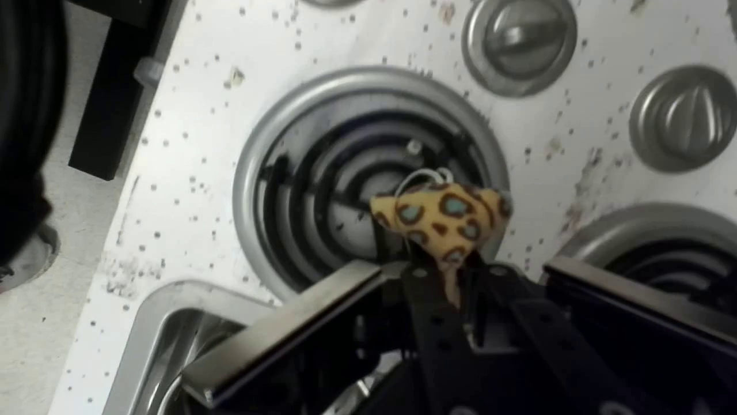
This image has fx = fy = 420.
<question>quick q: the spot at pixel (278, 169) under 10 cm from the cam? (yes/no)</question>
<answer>no</answer>
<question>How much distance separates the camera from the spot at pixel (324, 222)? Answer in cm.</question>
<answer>21.2 cm</answer>
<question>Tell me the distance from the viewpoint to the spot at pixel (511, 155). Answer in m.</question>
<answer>0.218 m</answer>
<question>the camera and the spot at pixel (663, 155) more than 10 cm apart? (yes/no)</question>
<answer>yes</answer>
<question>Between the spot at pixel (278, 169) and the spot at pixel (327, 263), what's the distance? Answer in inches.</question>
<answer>2.1 in</answer>
